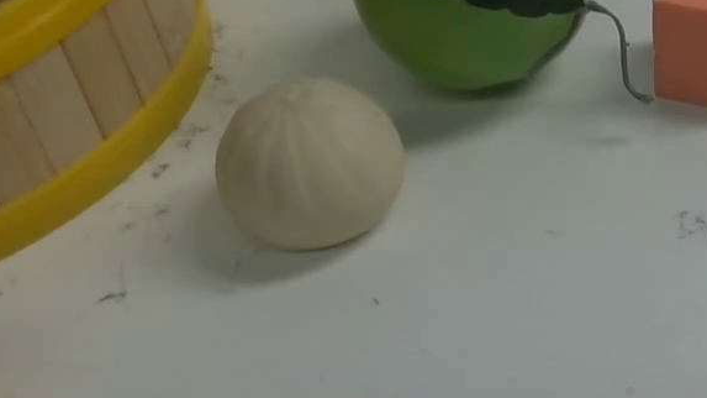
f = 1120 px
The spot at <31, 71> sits 0.323 metres from the camera.
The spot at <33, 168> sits 0.336 metres from the camera.
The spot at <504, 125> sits 0.346 metres from the camera.
